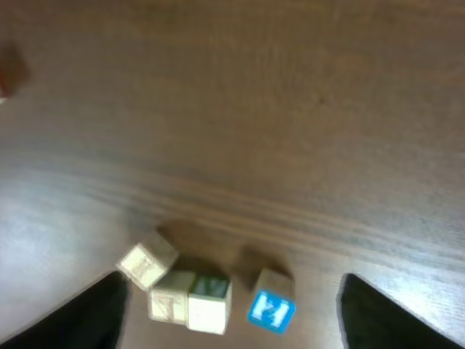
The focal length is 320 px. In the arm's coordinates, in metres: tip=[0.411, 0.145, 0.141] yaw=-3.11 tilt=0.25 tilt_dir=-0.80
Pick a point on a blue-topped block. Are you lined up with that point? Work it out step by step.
Blue-topped block: at (274, 308)
Spot straight below the gripper: (266, 172)
Gap right in the picture ≈ 0.011 m
Gap up in the picture ≈ -0.094 m
Picture right, in the arm's axes = (cos(yaw), sin(yaw)) = (cos(-3.11), sin(-3.11)) = (-1.000, -0.032)
Picture up, in the arm's axes = (-sin(yaw), cos(yaw)) = (0.032, -1.000)
Move = gap right · picture right + gap up · picture up = 0.011 · (-1.000, -0.032) + (-0.094) · (0.032, -1.000) = (-0.014, 0.094) m
New position = tip + move = (0.411, 0.145) + (-0.014, 0.094) = (0.397, 0.239) m
Distance to move = √((-0.014)² + 0.094²) = 0.095 m
Lined up (within 0.02 m)? 0.095 ≥ 0.02, so no
